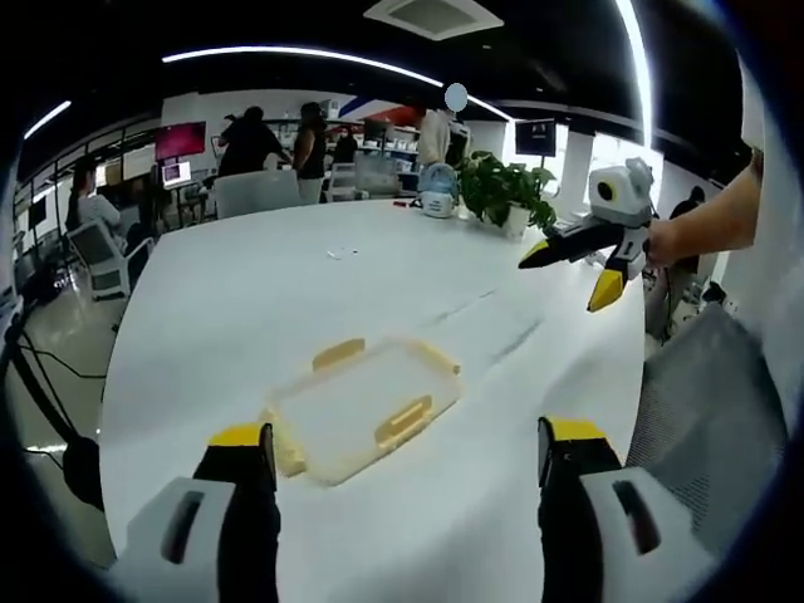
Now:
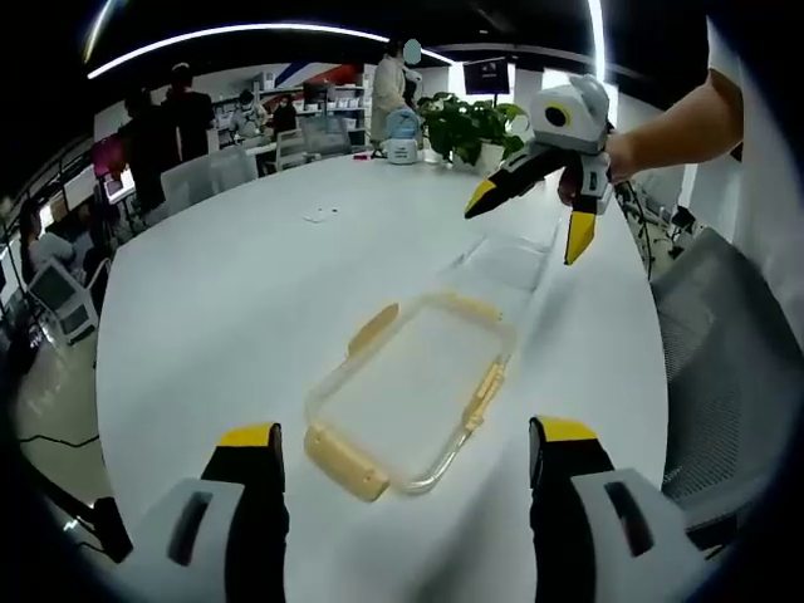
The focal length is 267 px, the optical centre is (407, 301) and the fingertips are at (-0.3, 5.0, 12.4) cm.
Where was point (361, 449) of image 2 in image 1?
[297, 440]
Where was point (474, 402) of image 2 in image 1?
[386, 427]
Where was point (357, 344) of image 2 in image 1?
[320, 362]
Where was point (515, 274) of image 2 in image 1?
[493, 337]
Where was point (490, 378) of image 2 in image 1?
[411, 413]
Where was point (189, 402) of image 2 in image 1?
[184, 377]
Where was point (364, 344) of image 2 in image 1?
[327, 364]
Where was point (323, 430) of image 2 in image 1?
[273, 416]
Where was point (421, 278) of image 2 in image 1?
[405, 323]
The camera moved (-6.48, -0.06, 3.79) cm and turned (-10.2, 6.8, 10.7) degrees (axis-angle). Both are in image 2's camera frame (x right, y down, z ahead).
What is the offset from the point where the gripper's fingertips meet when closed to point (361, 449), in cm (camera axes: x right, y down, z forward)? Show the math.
In image 1: (297, 440)
Lens distortion: too large to triangulate
Depth ≈ 15.7 cm
Right of the camera ≈ -3.1 cm
Down from the camera ≈ 10.0 cm
From the fingertips = (right, down, depth) - fingertips = (-3.1, 10.0, 15.7) - (-0.3, 5.0, 12.4) = (-2.8, 5.0, 3.3) cm
Between the fingers? no
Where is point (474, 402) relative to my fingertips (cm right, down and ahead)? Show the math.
In image 1: (386, 427)
Lens distortion: small
With the camera's turn undone = (386, 427) rotated by (10.2, -6.8, -10.7) degrees = (375, 379)
Disparity in x = 375 - 474 = -99 px
Pixels from centre = 375 - 407 = -32 px
Depth = (focal length × move right - pixels from centre × move ahead) / disparity = (267 × (-6.48) - (-32) × 3.79) / (-99) = (-1730.16 - (-121.28)) / (-99) = -1608.88 / (-99) = 16.3 cm
Right of the camera ≈ 4.4 cm
Down from the camera ≈ 6.7 cm
From the fingertips = (right, down, depth) - fingertips = (4.4, 6.7, 16.3) - (-0.3, 5.0, 12.4) = (4.7, 1.7, 3.9) cm
Between the fingers? no
